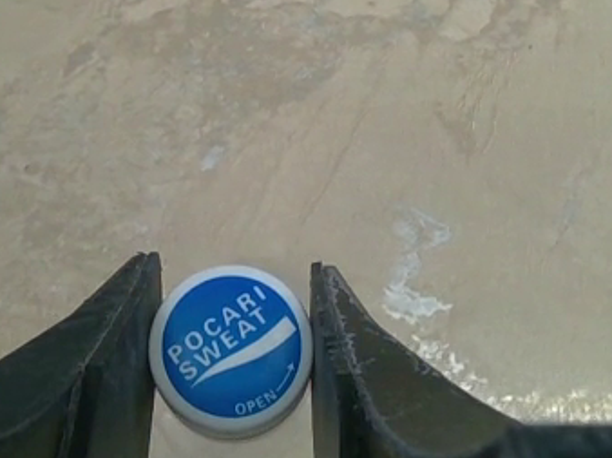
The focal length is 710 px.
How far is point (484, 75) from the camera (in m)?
0.40
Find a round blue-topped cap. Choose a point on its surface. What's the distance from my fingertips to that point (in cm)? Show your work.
Where the fingertips would meet: at (234, 280), depth ~ 14.8 cm
Round blue-topped cap: at (232, 352), depth ~ 12.2 cm
Ahead = object depth - fingertip depth = 12.2 - 14.8 = -2.6 cm
Right of the fingertips ~ 0.1 cm
Down from the fingertips ~ 0.8 cm
Distance = sqrt(ahead**2 + right**2 + down**2) = sqrt((-2.6)**2 + 0.1**2 + 0.8**2) = 2.7 cm
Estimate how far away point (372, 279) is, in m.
0.35
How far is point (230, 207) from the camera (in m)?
0.36
